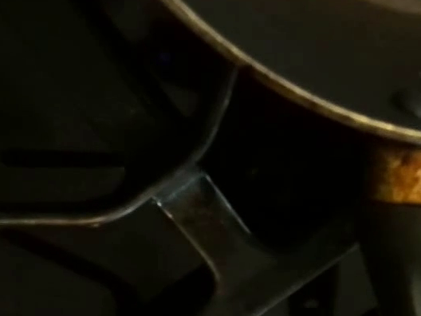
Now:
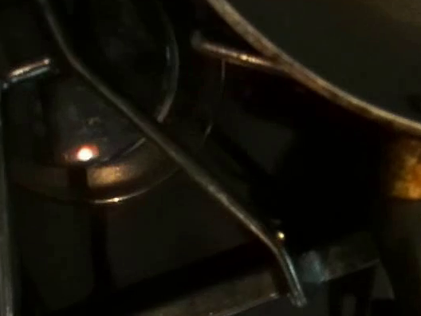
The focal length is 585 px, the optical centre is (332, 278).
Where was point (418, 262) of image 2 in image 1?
moved
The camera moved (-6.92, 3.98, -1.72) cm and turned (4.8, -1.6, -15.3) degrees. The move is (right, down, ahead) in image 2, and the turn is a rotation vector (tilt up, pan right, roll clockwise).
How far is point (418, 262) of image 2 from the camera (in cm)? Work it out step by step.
Match in image 1: it moved, so can't triangulate
Depth by eye ≈ 14.6 cm
